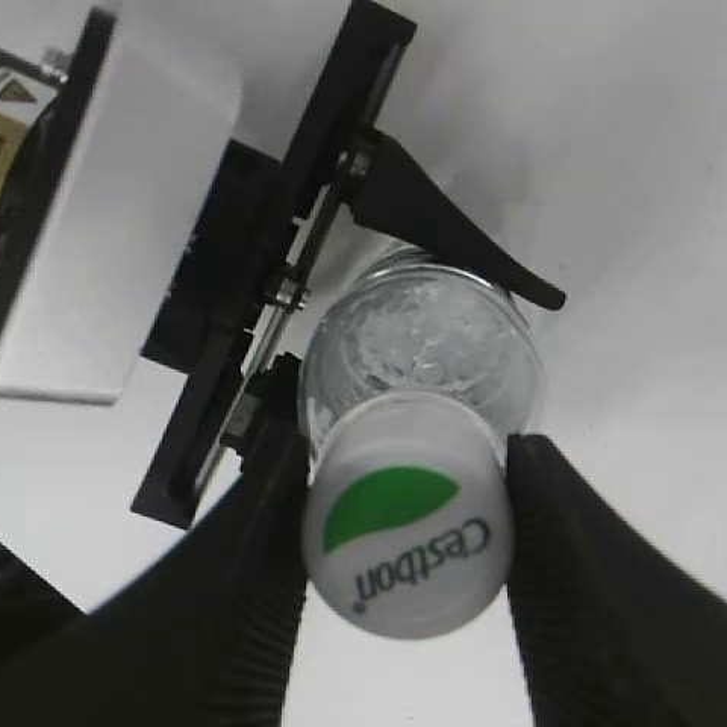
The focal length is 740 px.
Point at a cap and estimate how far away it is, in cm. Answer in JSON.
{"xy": [408, 533], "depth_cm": 10.4}
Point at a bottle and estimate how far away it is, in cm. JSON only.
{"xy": [421, 367], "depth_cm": 16.6}
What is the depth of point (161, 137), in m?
0.120
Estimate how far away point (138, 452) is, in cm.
29.7
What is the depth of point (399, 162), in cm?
19.3
